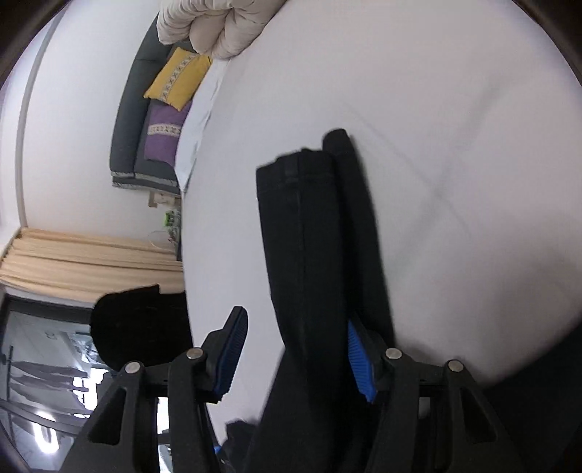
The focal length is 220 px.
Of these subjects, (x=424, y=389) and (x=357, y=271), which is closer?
(x=424, y=389)

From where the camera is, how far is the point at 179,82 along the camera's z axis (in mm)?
852

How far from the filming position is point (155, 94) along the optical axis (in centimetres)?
85.9

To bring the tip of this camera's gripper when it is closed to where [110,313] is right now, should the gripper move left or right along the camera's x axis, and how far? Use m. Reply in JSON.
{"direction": "left", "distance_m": 0.965}

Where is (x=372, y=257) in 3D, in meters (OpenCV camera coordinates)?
(0.042, 0.003, 0.112)

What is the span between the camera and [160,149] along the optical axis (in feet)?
3.462

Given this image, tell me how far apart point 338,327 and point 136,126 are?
1560mm

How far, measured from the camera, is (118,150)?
103.6 cm

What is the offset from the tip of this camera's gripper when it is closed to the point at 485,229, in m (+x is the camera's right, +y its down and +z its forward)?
(0.074, -0.045, -0.066)

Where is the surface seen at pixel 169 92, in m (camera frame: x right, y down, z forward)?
(-0.667, -0.860, 0.868)

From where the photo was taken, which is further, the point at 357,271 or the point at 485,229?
the point at 357,271

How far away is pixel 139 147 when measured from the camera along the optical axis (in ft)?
3.554

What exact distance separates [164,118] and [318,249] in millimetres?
1337

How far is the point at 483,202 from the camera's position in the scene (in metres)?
0.064

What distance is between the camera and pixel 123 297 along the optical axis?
958 millimetres

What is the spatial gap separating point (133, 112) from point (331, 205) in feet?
5.059

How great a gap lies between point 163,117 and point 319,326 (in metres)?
1.364

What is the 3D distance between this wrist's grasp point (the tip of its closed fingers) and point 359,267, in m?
0.047

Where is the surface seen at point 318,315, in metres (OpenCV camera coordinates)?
(0.012, 0.030, 0.102)

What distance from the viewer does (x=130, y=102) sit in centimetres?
88.5

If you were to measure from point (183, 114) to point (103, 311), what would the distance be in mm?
1147

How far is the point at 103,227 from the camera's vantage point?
4.404 feet

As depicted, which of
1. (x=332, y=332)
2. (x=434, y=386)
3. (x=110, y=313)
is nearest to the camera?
(x=434, y=386)

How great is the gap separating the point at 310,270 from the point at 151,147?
1.407 meters

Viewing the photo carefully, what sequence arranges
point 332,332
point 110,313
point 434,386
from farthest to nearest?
point 110,313, point 332,332, point 434,386

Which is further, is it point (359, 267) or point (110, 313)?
point (110, 313)
